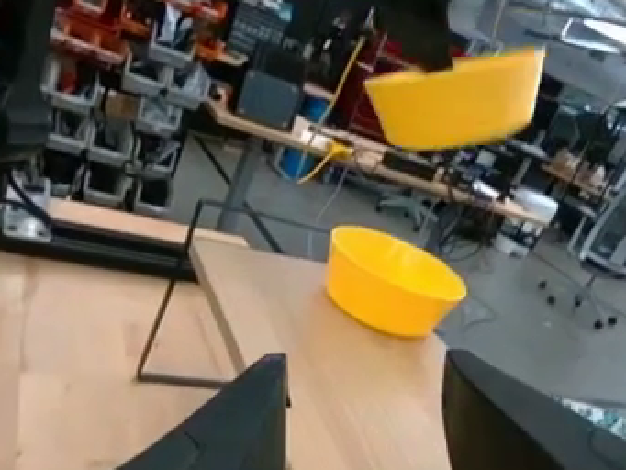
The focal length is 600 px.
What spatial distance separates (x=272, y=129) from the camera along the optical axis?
2.47 meters

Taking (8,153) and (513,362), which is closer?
(8,153)

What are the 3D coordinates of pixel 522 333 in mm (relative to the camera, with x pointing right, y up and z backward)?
(1286, -606, -3580)

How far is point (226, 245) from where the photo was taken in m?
0.50

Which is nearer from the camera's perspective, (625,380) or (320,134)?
(320,134)

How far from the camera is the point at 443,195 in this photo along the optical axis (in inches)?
109.43

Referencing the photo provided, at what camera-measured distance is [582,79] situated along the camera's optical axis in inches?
211.90

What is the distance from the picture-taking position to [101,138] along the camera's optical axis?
230.8 centimetres

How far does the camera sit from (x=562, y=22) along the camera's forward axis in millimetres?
5353

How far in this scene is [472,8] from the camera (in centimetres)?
546.8

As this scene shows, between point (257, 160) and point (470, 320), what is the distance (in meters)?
1.62

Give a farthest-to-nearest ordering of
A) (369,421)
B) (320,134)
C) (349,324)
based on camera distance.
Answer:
1. (320,134)
2. (349,324)
3. (369,421)

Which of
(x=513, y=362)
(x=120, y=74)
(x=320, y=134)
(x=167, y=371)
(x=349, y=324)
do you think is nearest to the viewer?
(x=349, y=324)

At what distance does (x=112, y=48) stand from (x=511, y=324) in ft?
9.04

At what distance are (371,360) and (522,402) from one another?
12.95 inches

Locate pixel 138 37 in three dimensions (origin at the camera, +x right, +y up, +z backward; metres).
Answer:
(-0.640, 0.721, -2.178)

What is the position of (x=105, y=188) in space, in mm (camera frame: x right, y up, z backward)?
(-841, 188, -2371)

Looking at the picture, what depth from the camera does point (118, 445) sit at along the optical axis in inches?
17.25

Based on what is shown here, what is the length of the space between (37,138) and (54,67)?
5.794 feet

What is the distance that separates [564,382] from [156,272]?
9.750ft

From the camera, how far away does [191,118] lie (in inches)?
92.45

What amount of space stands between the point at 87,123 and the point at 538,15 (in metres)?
4.54

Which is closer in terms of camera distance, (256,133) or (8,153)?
(8,153)
